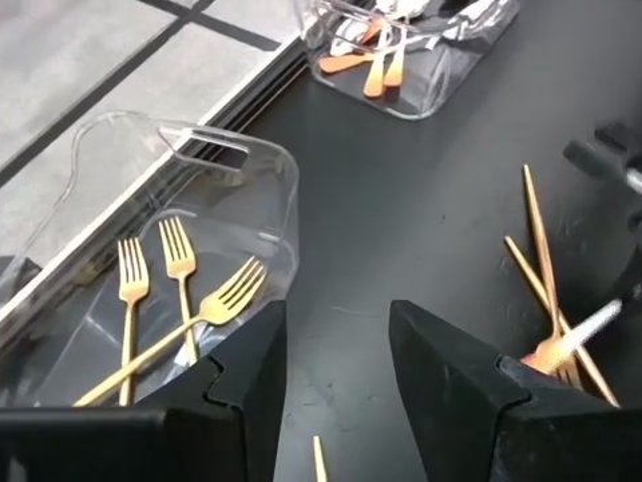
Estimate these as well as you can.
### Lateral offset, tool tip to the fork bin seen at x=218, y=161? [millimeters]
Left by 90 millimetres.

